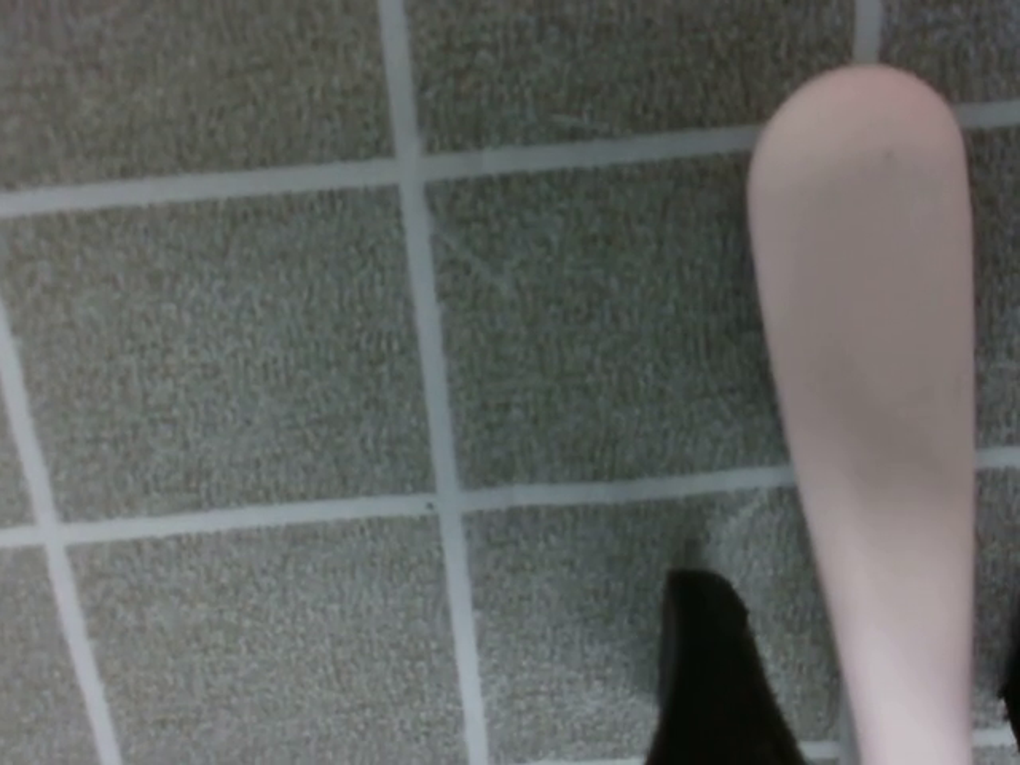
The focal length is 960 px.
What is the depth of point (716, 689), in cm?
8.3
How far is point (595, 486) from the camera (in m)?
0.120
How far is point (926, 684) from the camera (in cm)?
11.4
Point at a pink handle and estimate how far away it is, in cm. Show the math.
Location: (869, 399)
Edge pixels: (783, 421), (975, 412)
Span in pixels = sqrt((975 - 783)^2 + (421 - 412)^2) = 192 px
Physical span: about 2.0 cm
Distance from the camera = focal length * physical span / span in pixels = 960 * 2.0 / 192 = 10.0 cm
